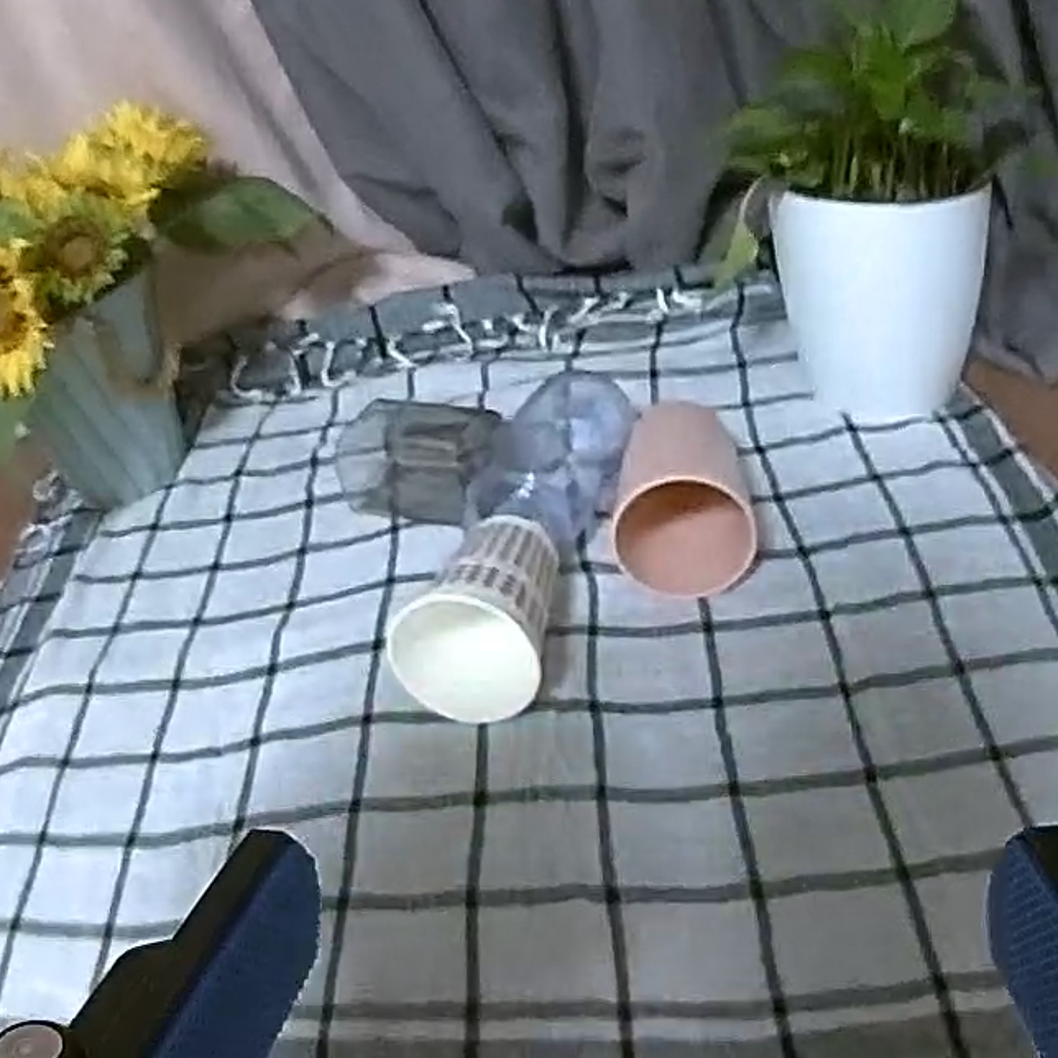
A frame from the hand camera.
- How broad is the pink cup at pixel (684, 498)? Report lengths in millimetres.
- Somewhere near 72 mm.
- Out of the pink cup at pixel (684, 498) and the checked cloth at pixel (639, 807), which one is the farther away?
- The more distant is the pink cup.
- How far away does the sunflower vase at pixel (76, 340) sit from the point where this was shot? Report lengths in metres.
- About 0.582 m.
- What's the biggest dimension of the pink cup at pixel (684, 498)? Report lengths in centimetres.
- Looks like 11.2 cm.
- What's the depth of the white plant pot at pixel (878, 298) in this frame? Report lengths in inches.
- Estimated at 22.9 in.
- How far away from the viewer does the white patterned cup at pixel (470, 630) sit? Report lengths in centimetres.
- Looks like 45.4 cm.
